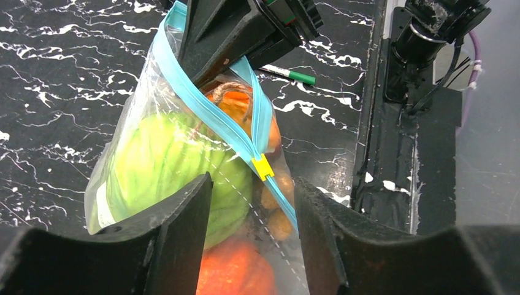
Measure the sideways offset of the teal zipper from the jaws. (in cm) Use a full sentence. The lateral offset of the teal zipper from the gripper fingertips is 0.1 cm to the left.
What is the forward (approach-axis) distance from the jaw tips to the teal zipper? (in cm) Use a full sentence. In the pointing direction, the distance still to close between the jaws and the teal zipper is 1.3 cm.
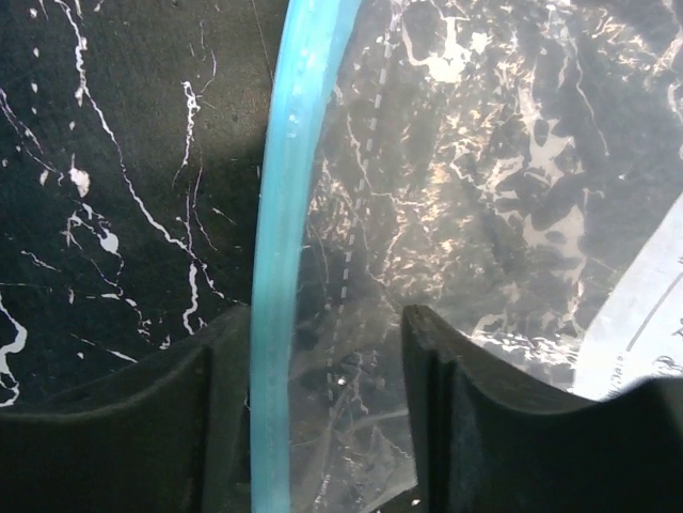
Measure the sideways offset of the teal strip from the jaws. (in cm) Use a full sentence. The lateral offset of the teal strip from the gripper fingertips is 0.1 cm to the left.
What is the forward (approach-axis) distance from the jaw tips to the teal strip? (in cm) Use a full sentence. In the pointing direction, the distance still to close between the jaws and the teal strip is 6.6 cm.
